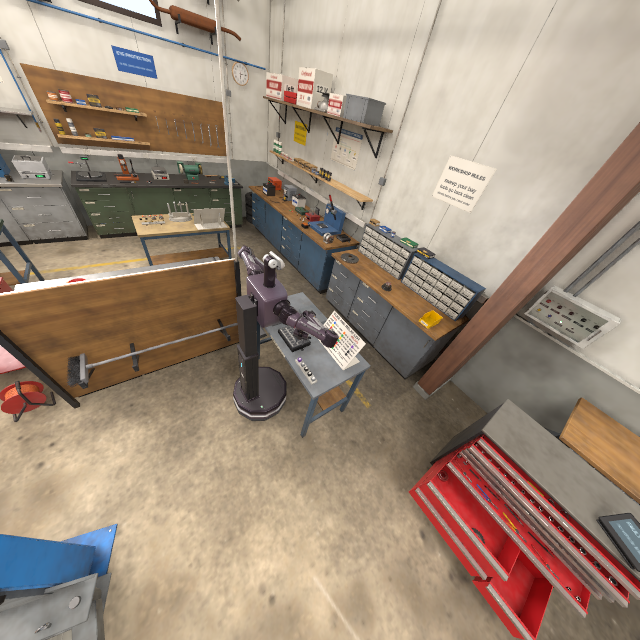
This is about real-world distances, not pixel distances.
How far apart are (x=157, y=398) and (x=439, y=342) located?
10.026 feet

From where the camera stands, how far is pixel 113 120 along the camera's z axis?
368.9cm

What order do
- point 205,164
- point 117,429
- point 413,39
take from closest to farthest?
point 117,429, point 413,39, point 205,164

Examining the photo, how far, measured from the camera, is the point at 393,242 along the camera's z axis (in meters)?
3.10

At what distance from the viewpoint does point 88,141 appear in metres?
3.68

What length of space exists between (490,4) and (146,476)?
4742 mm

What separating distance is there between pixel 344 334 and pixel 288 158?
3.99m

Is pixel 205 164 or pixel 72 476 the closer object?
pixel 72 476

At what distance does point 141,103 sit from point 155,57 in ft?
2.19

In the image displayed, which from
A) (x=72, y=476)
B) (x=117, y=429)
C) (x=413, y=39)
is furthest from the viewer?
(x=413, y=39)

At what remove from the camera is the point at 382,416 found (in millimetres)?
2593

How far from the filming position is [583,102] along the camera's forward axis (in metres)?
1.67

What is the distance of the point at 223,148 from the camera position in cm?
471.9

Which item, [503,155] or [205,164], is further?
[205,164]

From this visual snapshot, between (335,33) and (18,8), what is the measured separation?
3.82 m

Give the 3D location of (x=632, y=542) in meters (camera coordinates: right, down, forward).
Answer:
(1.682, 1.198, 1.246)

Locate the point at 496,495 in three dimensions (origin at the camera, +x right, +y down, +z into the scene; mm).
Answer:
(1306, 1299, 1713)

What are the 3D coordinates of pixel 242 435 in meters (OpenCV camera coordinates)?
(-0.737, 1.098, 2.201)

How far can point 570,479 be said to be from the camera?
151.1cm

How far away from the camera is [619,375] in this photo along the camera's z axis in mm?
1905

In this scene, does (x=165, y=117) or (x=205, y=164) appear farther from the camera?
(x=205, y=164)

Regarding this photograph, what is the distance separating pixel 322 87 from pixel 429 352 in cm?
386.2

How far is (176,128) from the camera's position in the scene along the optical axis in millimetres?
4135
